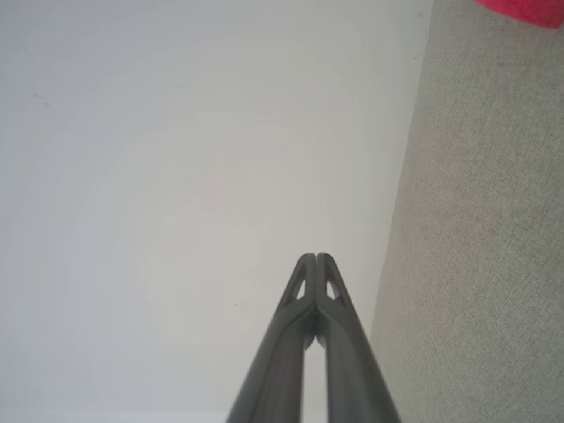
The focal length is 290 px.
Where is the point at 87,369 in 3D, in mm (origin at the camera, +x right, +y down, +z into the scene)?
(-535, 438, 838)

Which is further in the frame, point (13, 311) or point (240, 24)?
point (13, 311)

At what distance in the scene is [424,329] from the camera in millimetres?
277

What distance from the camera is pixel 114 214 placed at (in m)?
0.637

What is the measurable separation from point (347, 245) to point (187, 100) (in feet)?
1.416

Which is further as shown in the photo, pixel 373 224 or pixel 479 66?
pixel 373 224

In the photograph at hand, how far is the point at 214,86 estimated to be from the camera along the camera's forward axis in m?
0.517

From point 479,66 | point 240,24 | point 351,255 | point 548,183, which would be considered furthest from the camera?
point 351,255

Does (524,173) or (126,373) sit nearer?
(524,173)

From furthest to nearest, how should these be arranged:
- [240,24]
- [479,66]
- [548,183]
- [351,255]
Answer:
[351,255]
[240,24]
[479,66]
[548,183]

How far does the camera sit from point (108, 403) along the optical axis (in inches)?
35.21

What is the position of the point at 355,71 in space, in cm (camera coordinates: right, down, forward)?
(12.8, -24.4, 49.2)

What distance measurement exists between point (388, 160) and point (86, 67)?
0.561 m

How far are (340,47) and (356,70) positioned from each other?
0.153 ft

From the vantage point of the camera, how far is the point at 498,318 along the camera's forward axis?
0.558 ft

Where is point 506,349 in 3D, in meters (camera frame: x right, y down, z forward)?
(0.139, 0.086, 0.163)

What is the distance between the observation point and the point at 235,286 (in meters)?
0.703

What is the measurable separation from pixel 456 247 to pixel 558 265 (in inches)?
3.60

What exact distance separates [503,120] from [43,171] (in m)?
0.748

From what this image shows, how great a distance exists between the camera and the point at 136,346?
80.8cm

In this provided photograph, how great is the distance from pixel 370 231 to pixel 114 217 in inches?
21.47

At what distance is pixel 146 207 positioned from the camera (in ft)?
2.054

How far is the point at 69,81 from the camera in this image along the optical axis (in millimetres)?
527
